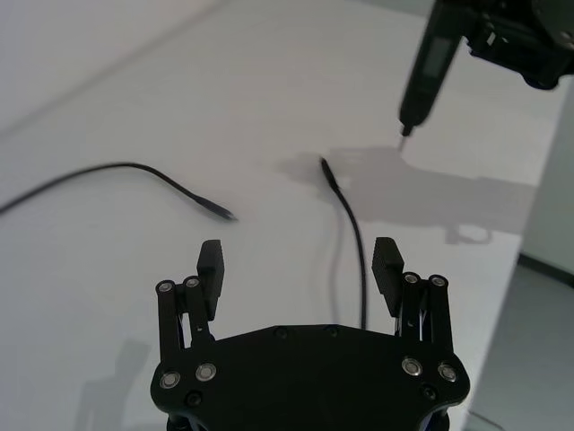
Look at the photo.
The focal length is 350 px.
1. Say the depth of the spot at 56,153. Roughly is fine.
35cm.
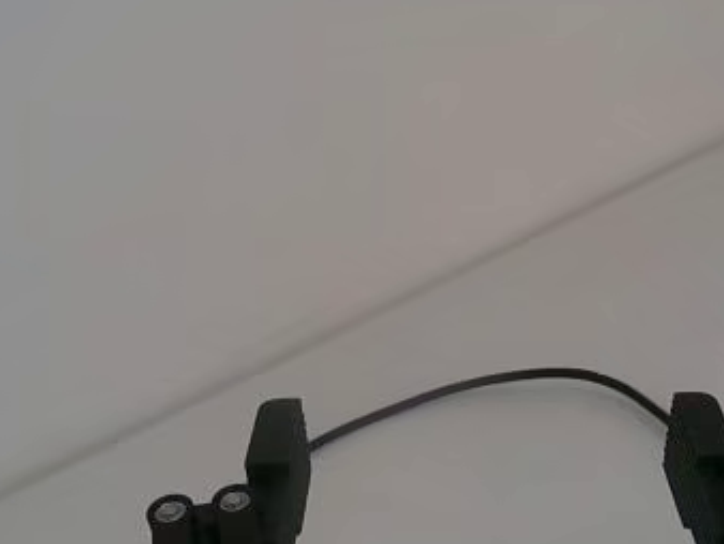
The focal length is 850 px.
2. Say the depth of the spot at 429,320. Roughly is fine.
49cm.
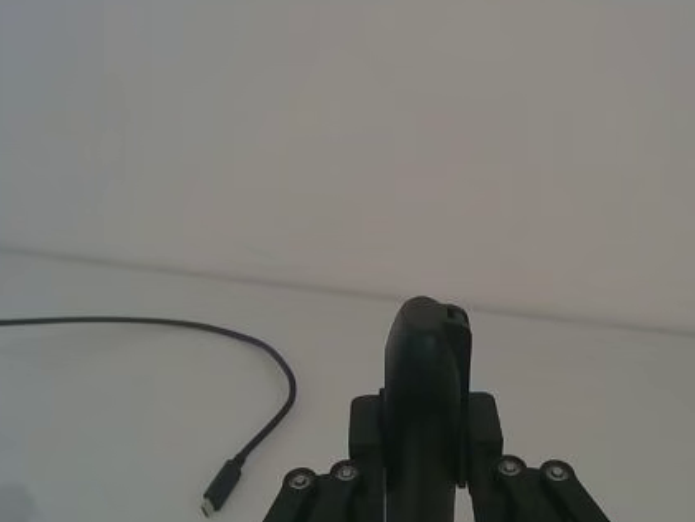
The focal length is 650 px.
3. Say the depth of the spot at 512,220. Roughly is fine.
53cm.
